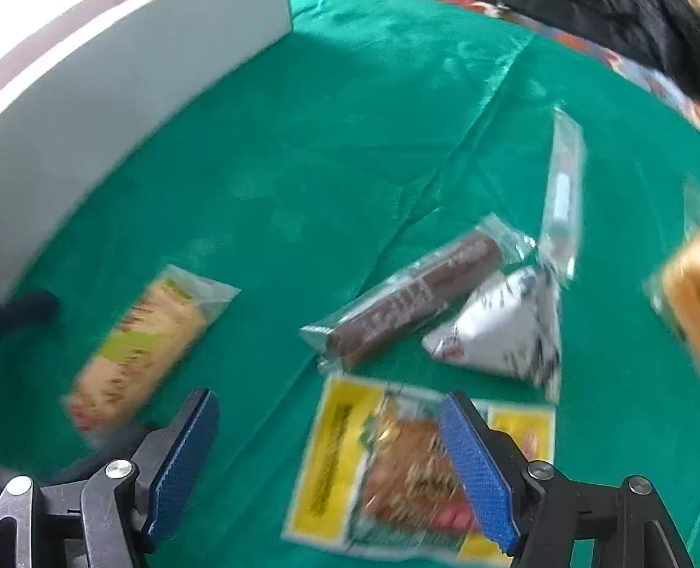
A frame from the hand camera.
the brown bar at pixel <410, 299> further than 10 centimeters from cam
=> Yes.
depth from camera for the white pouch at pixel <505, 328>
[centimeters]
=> 13.7 centimeters.
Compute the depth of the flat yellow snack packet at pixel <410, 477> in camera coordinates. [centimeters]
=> 13.6 centimeters.
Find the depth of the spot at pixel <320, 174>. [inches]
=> 8.5 inches.
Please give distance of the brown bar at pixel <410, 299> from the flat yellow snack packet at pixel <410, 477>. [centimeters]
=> 7.4 centimeters.
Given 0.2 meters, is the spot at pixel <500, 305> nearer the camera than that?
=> Yes.
